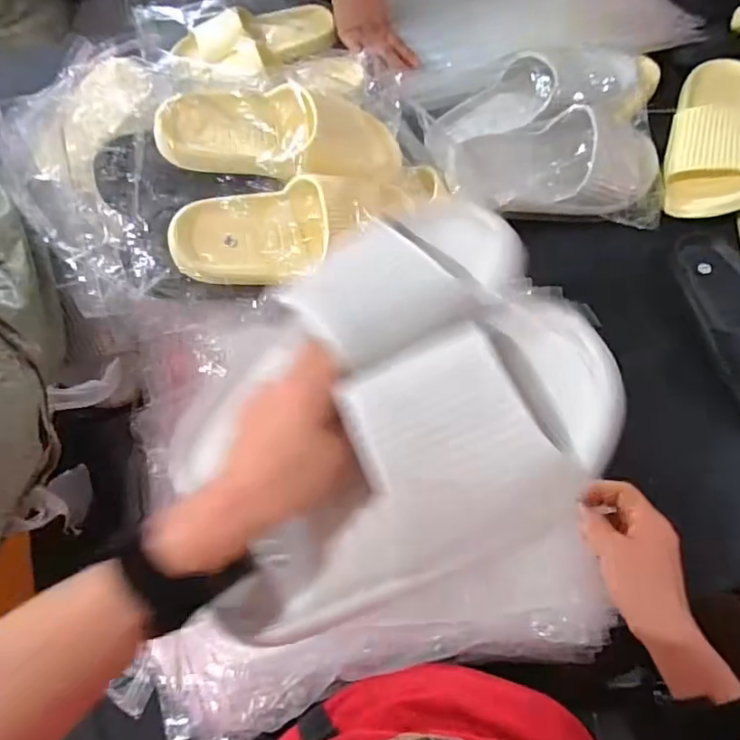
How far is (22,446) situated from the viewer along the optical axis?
0.387m

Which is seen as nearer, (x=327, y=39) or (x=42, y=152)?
(x=42, y=152)

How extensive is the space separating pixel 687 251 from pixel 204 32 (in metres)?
0.705

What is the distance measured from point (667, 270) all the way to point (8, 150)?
0.748 meters

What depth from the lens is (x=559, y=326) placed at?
30.8cm

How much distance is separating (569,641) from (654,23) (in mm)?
819

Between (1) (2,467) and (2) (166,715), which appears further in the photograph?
(2) (166,715)

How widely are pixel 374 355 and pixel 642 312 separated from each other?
1.535 feet

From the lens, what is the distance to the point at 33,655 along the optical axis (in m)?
0.233

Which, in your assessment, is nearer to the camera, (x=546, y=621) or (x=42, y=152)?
(x=546, y=621)

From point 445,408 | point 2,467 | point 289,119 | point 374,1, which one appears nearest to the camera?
point 445,408

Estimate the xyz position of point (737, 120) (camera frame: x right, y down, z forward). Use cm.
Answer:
(47.0, -31.8, 68.6)

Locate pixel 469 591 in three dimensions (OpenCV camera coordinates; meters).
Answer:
(0.087, 0.194, 0.472)

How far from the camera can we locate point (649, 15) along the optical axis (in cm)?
76.8

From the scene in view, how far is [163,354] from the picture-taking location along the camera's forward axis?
0.527 metres

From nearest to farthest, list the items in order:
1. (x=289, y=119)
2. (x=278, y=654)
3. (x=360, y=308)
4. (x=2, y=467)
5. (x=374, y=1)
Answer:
1. (x=360, y=308)
2. (x=2, y=467)
3. (x=278, y=654)
4. (x=289, y=119)
5. (x=374, y=1)

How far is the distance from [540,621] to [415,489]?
0.270m

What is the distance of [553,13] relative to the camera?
2.516ft

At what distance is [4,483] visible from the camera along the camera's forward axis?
1.217 ft

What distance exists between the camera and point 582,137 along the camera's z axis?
0.592 meters

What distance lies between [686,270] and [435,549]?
0.518m

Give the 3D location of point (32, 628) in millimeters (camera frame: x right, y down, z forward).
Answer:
(-150, 114, 238)

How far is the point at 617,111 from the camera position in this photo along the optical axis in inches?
24.63
